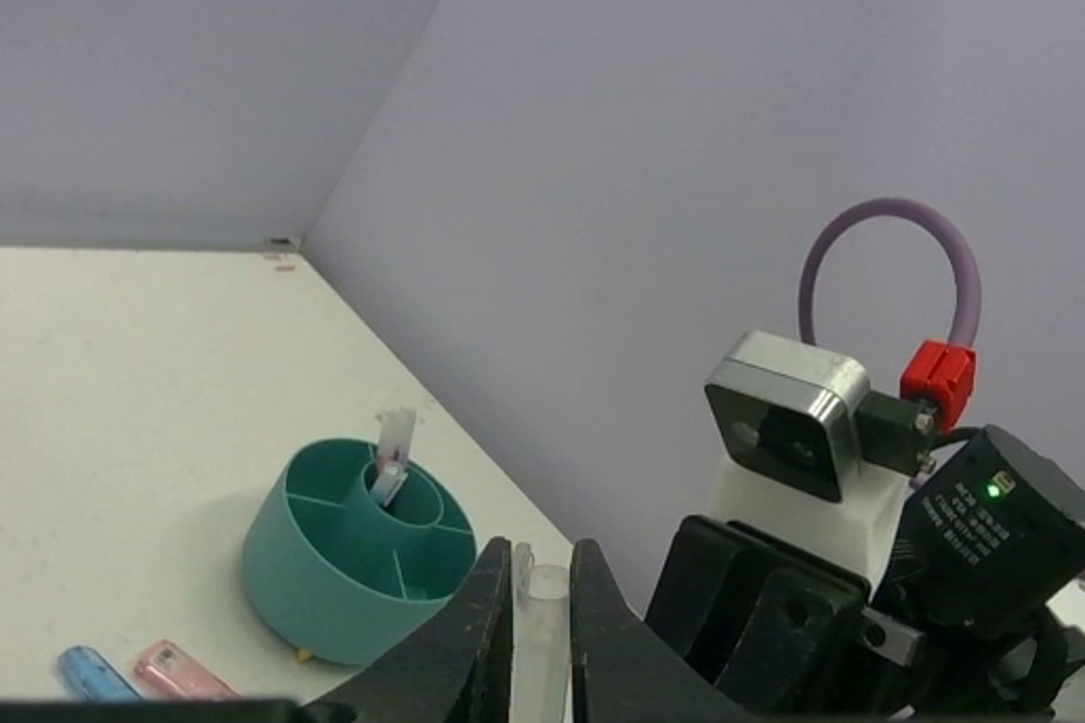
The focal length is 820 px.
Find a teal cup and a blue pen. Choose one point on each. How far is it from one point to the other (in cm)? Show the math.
Teal cup: pixel (347, 572), depth ≈ 55.3 cm
Blue pen: pixel (87, 671), depth ≈ 44.9 cm
Difference across the image ≈ 12.3 cm
Depth difference = 55.3 − 44.9 = 10.4 cm
Distance = √(difference across the image² + depth difference²) = √(12.3² + 10.4²) = 16.1 cm
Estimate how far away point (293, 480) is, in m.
0.56
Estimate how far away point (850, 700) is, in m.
0.24
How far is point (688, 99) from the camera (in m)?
0.78
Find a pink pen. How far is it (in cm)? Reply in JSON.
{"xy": [165, 667], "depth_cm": 47.9}
